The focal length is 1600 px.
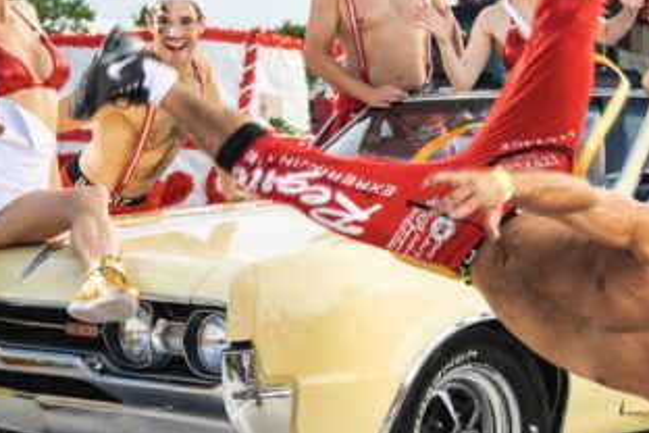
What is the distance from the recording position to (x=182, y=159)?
288 inches

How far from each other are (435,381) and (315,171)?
1167mm

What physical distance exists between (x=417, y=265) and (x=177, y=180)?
3318 mm

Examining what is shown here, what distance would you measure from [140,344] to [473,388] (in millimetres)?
1081

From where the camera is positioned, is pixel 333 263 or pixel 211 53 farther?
pixel 211 53

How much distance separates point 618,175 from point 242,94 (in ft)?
20.7

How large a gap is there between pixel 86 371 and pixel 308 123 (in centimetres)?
836

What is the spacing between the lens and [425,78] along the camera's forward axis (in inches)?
267

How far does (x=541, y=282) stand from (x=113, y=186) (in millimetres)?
2728

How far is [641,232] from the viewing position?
373cm

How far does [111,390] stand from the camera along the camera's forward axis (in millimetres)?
5028

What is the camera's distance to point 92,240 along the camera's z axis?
16.8ft

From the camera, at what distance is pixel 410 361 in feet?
15.9

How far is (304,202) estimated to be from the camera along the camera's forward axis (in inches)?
161

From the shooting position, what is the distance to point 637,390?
406 centimetres

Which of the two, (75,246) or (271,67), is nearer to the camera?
(75,246)

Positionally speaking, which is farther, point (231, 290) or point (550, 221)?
point (231, 290)

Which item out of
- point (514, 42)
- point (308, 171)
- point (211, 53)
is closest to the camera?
point (308, 171)

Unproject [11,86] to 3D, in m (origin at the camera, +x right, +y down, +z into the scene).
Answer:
(-1.09, -0.46, 5.69)

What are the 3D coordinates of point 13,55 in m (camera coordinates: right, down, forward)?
(-1.09, -0.57, 5.70)

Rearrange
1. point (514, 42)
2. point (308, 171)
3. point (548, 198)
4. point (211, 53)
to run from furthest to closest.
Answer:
1. point (211, 53)
2. point (514, 42)
3. point (308, 171)
4. point (548, 198)

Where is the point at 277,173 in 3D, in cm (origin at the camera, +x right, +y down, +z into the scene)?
(-12, -11, 414)

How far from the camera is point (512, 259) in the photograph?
4.03 m
